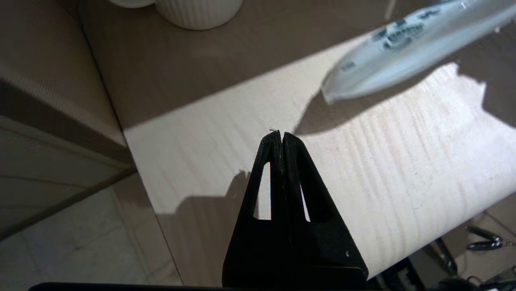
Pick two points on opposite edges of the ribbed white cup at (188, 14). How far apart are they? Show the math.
Actual span ≈ 6.7 cm
Opposite edges: (161, 14), (234, 14)
Apparent span = 234 − 161 = 73 px
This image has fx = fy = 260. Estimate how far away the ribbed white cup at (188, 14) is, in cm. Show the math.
Depth = focal length × actual span ÷ apparent span = 260 × 6.7 ÷ 73 = 23.9 cm
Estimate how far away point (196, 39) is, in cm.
24.3
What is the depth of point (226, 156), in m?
0.221
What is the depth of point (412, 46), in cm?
16.7
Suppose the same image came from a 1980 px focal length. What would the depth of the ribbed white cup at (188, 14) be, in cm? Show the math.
Depth = focal length × actual span ÷ apparent span = 1980 × 6.7 ÷ 73 = 181.7 cm
